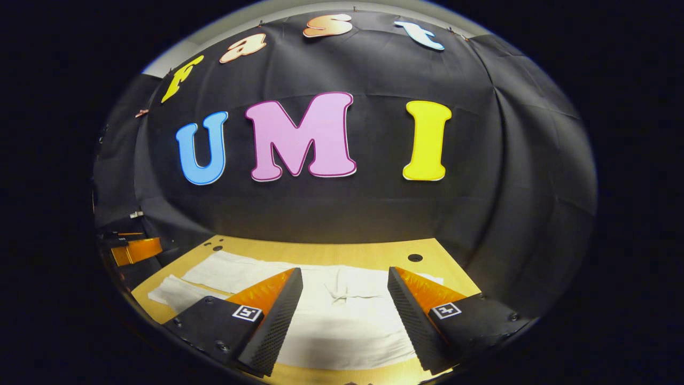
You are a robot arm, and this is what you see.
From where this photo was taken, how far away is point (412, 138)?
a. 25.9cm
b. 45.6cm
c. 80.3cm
b
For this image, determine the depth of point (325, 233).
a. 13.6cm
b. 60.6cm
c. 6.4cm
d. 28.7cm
b
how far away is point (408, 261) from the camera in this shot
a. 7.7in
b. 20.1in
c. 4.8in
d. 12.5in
b
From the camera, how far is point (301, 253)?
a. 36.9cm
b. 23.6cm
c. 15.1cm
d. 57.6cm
d
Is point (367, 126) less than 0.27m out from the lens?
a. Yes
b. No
b
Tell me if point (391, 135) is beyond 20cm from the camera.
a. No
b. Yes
b
